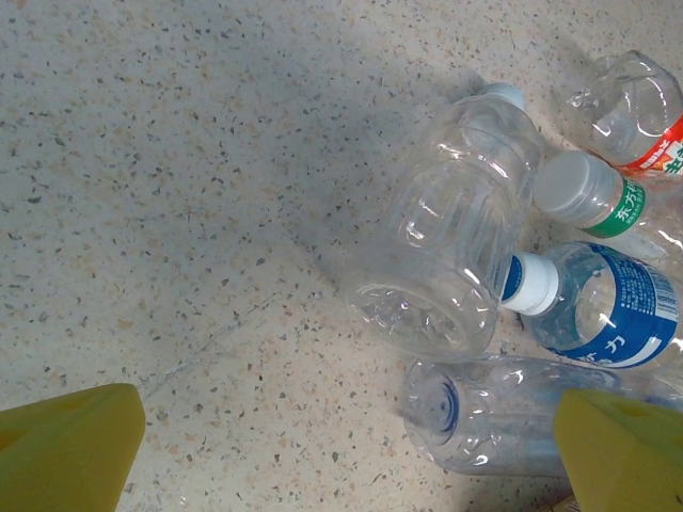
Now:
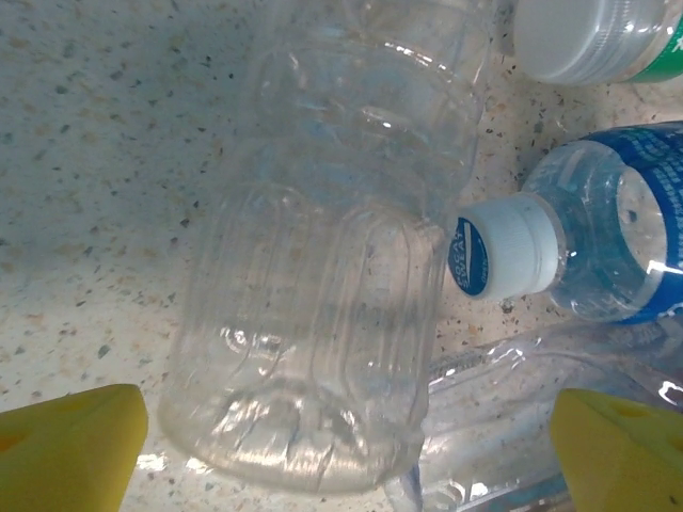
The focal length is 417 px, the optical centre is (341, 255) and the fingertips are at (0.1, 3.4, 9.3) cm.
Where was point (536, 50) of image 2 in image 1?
[545, 197]
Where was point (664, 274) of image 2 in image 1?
[606, 324]
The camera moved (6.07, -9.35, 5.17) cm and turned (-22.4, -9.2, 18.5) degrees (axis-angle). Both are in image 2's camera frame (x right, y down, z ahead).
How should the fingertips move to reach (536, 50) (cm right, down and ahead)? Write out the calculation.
Match in image 1: (545, 197)
Lens distortion: small
Without the rotation = (545, 197) rotated by (22.4, 9.2, -18.5) degrees = (617, -105)
Shift in y = -105 - 50 = -155 px
Pixels from centre = -105 - 255 = -360 px
Depth = (focal length * move down - pixels from centre * move ahead) / shift = (417 * (-9.35) - (-360) * 5.17) / (-155) = (-3898.95 - (-1861.2)) / (-155) = -2037.75 / (-155) = 13.1 cm
Right of the camera ~ 6.3 cm
Down from the camera ~ -6.5 cm
From the fingertips = (right, down, depth) - fingertips = (6.3, -6.5, 13.1) - (0.1, 3.4, 9.3) = (6.2, -9.9, 3.8) cm
Between the fingers? no
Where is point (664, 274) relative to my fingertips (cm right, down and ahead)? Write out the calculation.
Match in image 1: (606, 324)
Lens distortion: small
Without the rotation = (606, 324) rotated by (22.4, 9.2, -18.5) degrees = (712, 40)
Shift in y = 40 - 274 = -234 px
Pixels from centre = 40 - 255 = -215 px
Depth = (focal length * move down - pixels from centre * move ahead) / shift = (417 * (-9.35) - (-215) * 5.17) / (-234) = (-3898.95 - (-1111.55)) / (-234) = -2787.4 / (-234) = 11.9 cm
Right of the camera ~ 9.4 cm
Down from the camera ~ 0.6 cm
From the fingertips = (right, down, depth) - fingertips = (9.4, 0.6, 11.9) - (0.1, 3.4, 9.3) = (9.3, -2.8, 2.6) cm
Between the fingers? no
